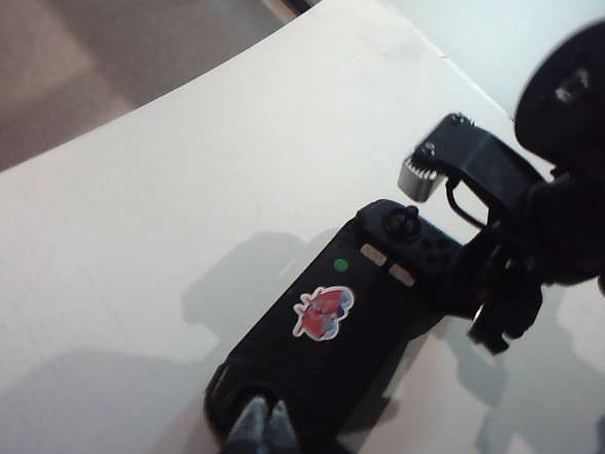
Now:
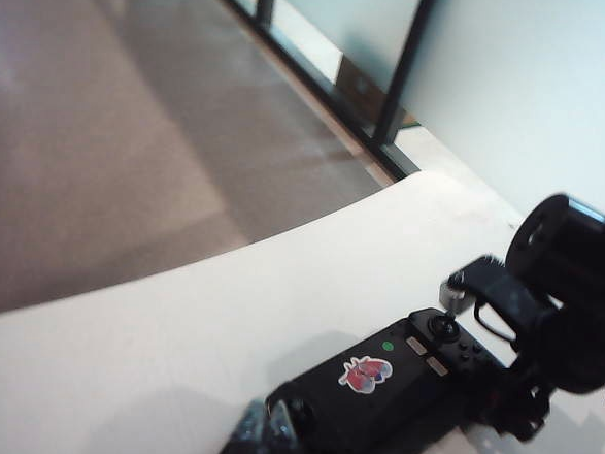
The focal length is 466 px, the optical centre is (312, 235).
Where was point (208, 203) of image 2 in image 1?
[71, 59]
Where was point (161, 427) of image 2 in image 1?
[23, 404]
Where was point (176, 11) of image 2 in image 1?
out of view
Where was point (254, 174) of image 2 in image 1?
[123, 16]
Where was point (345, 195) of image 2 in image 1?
[242, 35]
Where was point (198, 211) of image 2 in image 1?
[60, 70]
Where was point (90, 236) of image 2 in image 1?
out of view
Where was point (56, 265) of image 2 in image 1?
out of view
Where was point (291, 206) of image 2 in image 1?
[178, 55]
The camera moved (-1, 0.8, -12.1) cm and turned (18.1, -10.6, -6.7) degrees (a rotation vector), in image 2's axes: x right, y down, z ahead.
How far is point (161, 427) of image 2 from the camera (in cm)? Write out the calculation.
In image 1: (23, 404)
Lens distortion: small
With the camera's turn undone = (23, 404) rotated by (-18.1, 10.6, 6.7) degrees = (69, 534)
Shift in y = 534 − 427 = 107 px
Pixels from centre = 534 − 235 = 299 px
Depth = (focal length × move down − pixels from centre × move ahead) ÷ shift = (466 × 0.8 − 299 × (-12.1)) ÷ 107 = (372.8 − (-3617.9)) ÷ 107 = 3990.7 ÷ 107 = 37.3 cm
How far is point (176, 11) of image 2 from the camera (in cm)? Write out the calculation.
In image 1: out of view, so can't triangulate
Depth ≈ 248.3 cm
